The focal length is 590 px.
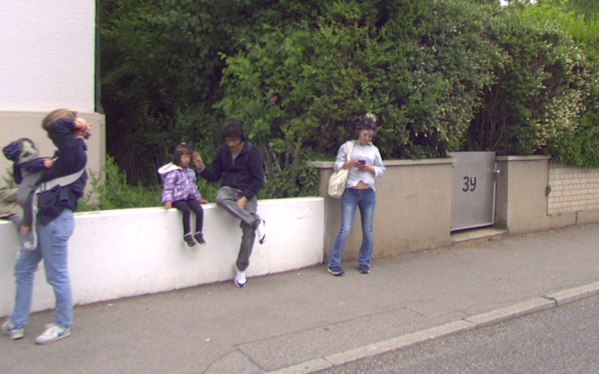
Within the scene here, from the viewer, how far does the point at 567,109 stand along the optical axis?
27.2 feet

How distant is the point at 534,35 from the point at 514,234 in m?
2.64

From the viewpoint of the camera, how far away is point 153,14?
302 inches

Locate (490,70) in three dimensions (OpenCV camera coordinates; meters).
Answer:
(2.37, -1.39, 7.17)

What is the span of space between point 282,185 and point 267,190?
7.0 inches

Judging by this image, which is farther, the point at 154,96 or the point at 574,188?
the point at 154,96

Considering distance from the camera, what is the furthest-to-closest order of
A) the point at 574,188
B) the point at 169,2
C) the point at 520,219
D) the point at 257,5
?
the point at 574,188 → the point at 520,219 → the point at 169,2 → the point at 257,5

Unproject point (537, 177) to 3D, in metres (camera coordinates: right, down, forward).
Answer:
(3.46, -0.13, 8.45)

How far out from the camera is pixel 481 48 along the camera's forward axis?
702cm

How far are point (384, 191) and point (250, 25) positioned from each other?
2.54m

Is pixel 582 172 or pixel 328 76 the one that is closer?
pixel 328 76

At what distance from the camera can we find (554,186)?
870 centimetres

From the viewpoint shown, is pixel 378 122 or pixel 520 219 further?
pixel 520 219

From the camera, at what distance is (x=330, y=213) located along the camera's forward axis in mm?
6294

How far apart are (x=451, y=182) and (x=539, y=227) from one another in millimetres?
2130

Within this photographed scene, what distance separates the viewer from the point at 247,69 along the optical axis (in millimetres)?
6774

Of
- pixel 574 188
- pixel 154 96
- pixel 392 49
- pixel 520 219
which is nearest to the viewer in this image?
pixel 392 49

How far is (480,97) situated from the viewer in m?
8.64

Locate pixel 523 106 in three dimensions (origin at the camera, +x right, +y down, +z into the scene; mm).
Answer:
(3032, -1047, 7813)

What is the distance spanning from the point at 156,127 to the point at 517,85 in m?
6.19

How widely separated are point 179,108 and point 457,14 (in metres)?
4.11

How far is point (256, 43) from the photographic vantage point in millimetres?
6622

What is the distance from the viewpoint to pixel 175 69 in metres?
8.17
